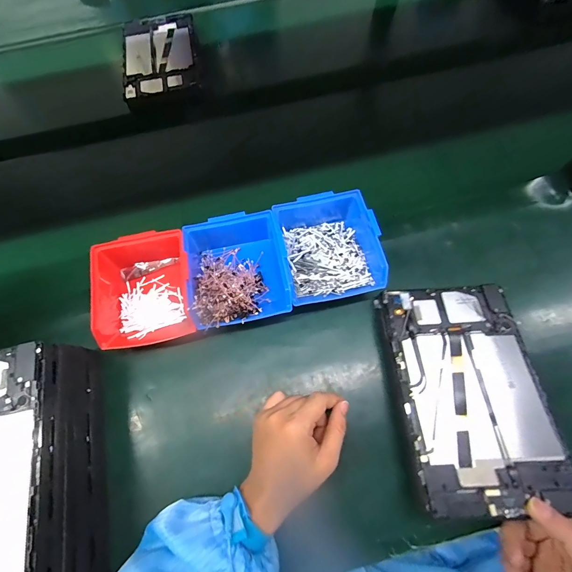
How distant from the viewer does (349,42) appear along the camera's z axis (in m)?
0.98

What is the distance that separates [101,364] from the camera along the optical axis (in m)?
0.39

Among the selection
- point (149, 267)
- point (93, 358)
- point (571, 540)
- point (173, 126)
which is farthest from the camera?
point (173, 126)

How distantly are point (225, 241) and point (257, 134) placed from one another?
0.26 m

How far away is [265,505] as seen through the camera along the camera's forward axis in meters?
0.30

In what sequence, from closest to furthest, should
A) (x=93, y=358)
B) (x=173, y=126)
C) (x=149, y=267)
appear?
(x=93, y=358) < (x=149, y=267) < (x=173, y=126)

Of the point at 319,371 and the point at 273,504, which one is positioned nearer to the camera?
the point at 273,504

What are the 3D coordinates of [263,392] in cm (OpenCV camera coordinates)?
(-2.9, 13.4, 39.5)

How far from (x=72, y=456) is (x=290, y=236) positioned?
366 millimetres

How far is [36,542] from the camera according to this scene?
0.26 metres

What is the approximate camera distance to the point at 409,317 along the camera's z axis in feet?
1.30

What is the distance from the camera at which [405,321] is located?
0.40 m

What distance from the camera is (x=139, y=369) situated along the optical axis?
407 millimetres

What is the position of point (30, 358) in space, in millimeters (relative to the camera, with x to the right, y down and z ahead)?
(-260, 74, 307)

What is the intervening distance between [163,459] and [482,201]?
0.56 m

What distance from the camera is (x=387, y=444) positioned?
378 mm

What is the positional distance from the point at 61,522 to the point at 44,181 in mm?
525

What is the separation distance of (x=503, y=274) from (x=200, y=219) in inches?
21.65

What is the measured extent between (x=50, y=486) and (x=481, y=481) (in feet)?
1.36

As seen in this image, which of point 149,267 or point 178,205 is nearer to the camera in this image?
point 149,267

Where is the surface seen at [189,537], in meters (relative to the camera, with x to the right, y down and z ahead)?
(-0.091, 0.235, 0.290)

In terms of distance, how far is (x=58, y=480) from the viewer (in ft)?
0.96

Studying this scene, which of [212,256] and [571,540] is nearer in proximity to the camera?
[571,540]
